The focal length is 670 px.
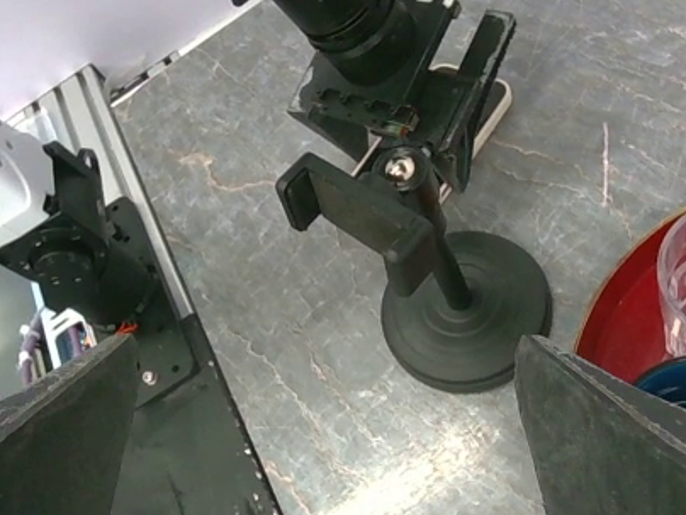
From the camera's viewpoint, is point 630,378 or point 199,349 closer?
point 630,378

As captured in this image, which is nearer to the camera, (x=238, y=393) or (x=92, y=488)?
(x=92, y=488)

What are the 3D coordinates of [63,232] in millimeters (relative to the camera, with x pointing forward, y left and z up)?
(421, 179, 16)

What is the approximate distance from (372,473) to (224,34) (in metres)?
0.460

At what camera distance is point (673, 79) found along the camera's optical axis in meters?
0.476

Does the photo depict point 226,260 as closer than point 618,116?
No

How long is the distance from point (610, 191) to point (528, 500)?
21.2cm

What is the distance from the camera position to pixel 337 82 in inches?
16.16

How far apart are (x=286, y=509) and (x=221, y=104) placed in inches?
14.61

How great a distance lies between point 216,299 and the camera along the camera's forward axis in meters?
0.521

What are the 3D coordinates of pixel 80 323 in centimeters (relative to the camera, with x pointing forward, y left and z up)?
(55.9, 22.2, -5.6)

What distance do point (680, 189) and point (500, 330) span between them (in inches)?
6.09

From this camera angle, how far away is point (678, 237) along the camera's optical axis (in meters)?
0.337

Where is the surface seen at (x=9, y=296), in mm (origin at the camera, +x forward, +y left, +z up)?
(600, 305, -36)

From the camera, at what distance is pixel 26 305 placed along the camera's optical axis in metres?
0.589

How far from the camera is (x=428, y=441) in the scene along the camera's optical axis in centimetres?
41.7

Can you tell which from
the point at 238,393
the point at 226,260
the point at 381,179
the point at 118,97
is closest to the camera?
the point at 381,179

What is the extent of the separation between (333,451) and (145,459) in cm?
14.3

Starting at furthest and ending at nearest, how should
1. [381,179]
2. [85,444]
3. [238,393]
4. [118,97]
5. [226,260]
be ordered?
[118,97] > [226,260] > [238,393] > [381,179] > [85,444]

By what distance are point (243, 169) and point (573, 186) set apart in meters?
0.272

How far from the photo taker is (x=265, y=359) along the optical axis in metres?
0.482

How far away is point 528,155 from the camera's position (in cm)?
48.8

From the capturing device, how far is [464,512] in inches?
15.41
